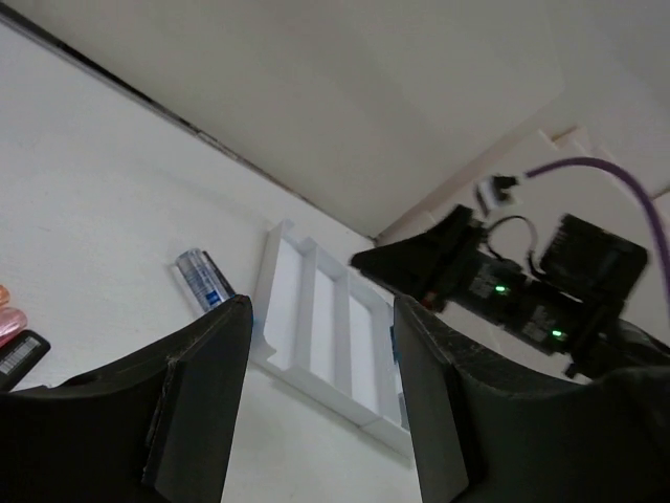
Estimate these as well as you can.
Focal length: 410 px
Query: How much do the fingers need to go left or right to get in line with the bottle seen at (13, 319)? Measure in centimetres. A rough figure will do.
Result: left: 24 centimetres
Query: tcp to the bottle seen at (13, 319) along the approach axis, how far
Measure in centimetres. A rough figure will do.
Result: 7 centimetres
